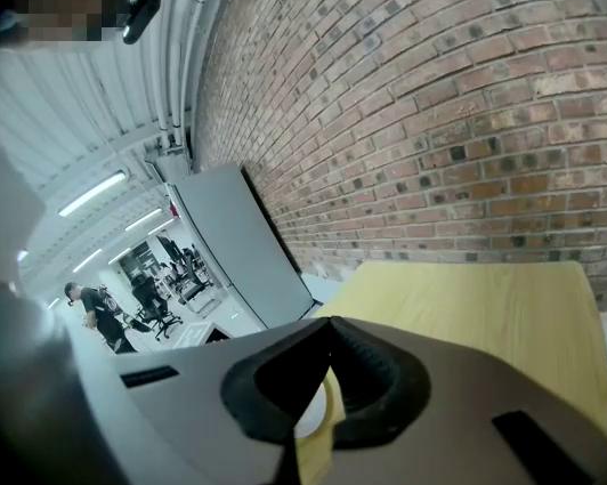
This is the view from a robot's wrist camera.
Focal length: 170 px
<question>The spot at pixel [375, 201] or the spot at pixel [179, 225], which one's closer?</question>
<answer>The spot at pixel [375, 201]</answer>
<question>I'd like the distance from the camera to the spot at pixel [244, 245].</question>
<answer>4.4 feet</answer>
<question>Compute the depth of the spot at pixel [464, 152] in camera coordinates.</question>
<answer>1.0 feet</answer>
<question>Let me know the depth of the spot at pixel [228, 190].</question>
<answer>4.1 feet</answer>
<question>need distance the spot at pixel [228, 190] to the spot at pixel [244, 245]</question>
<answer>1.5 feet</answer>
